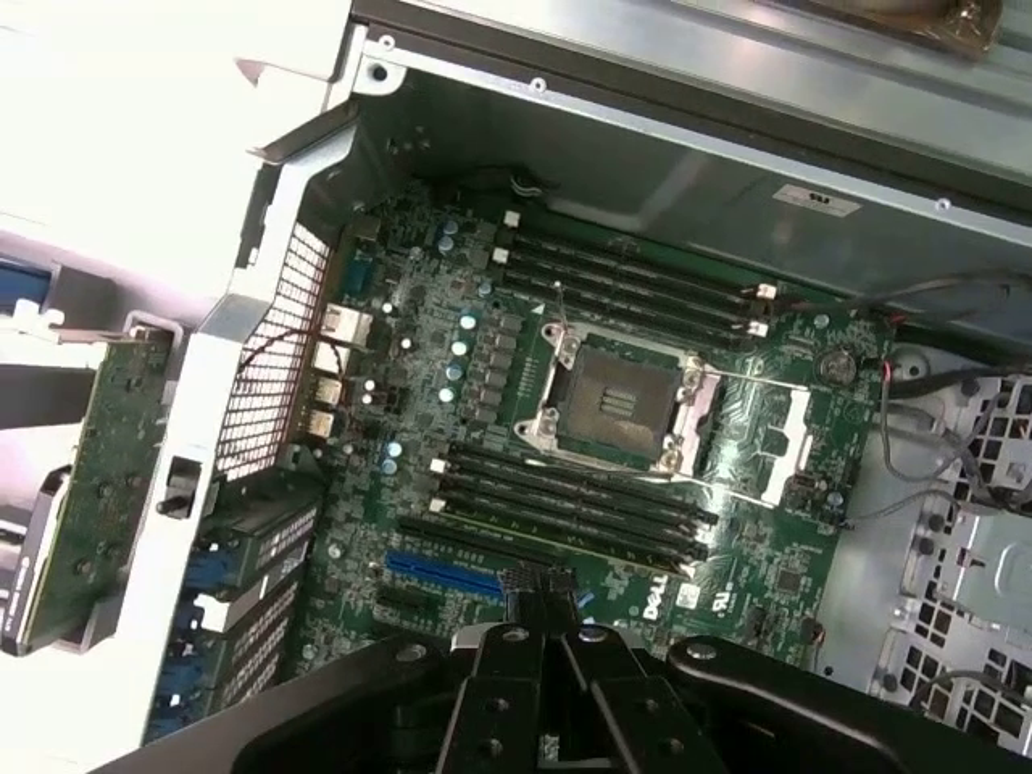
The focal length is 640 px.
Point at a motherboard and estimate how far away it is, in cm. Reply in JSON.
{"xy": [550, 387], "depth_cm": 35.1}
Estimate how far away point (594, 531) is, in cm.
35.3
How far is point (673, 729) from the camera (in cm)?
7.8
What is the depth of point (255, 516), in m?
0.262
